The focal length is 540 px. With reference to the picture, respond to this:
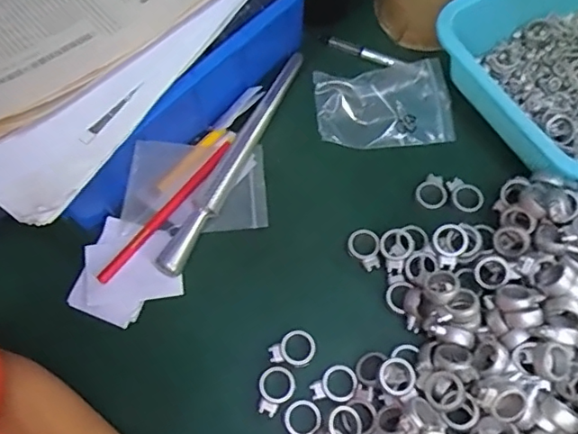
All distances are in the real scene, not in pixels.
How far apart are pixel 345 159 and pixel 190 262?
0.550ft

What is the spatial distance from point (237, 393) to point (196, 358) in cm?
4.5

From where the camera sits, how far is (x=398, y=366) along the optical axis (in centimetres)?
39.0

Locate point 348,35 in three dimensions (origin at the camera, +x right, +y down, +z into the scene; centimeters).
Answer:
(6.4, -19.3, 57.9)

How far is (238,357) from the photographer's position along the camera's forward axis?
1.366ft

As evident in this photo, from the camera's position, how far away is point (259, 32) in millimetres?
451

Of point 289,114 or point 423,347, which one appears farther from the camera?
point 289,114

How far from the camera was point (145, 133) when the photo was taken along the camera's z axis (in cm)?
42.2

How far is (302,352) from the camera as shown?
0.410 metres

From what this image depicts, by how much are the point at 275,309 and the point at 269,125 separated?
170 millimetres

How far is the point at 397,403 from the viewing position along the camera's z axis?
1.233 feet

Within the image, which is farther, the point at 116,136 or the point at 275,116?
the point at 275,116

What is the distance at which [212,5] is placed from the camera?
0.443 metres

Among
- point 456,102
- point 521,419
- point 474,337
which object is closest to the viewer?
point 521,419

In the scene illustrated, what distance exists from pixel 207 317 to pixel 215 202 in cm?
9.6

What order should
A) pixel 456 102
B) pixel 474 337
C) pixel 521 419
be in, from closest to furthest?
pixel 521 419, pixel 474 337, pixel 456 102

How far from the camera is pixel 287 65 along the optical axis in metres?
0.523

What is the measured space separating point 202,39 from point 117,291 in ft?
0.698

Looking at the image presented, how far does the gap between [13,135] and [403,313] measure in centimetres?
32.1

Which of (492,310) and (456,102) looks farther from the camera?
(456,102)

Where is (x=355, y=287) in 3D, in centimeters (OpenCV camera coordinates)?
(5.3, 5.6, 43.3)

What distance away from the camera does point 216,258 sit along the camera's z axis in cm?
45.3

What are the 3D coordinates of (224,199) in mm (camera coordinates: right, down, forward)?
(-55, -15, 464)
